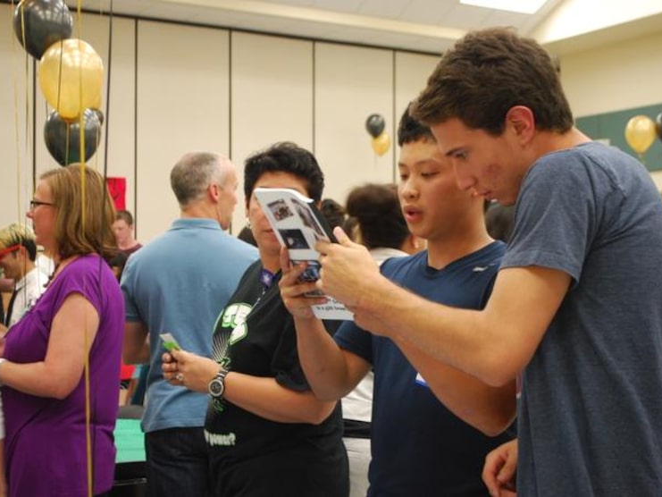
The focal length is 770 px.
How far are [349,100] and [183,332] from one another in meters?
8.63

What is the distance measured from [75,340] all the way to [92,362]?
140 mm

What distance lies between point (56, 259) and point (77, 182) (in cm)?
23

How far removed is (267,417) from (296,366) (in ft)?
0.42

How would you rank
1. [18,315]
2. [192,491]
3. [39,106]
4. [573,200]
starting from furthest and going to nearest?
1. [39,106]
2. [18,315]
3. [192,491]
4. [573,200]

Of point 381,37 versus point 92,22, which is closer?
point 92,22

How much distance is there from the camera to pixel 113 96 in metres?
9.40

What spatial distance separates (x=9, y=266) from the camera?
4639mm

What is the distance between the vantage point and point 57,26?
266 centimetres

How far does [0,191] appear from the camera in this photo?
8605mm

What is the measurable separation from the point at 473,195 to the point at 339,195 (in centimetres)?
924

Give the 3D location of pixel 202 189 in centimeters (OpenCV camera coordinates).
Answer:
(-47, -22, 282)

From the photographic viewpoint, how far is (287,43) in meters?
10.4

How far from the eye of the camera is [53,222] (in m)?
2.24

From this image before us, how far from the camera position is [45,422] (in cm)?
206

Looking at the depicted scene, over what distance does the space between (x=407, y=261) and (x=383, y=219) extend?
1011 mm

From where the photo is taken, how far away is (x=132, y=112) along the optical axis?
31.0 ft

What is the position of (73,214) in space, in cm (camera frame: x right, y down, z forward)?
(-74, -10, 224)

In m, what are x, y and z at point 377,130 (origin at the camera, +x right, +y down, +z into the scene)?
(0.62, -1.56, 10.25)

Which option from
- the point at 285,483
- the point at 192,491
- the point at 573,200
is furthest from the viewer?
the point at 192,491

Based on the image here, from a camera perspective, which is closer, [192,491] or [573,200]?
[573,200]

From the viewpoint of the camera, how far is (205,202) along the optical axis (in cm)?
281

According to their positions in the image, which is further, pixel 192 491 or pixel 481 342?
pixel 192 491
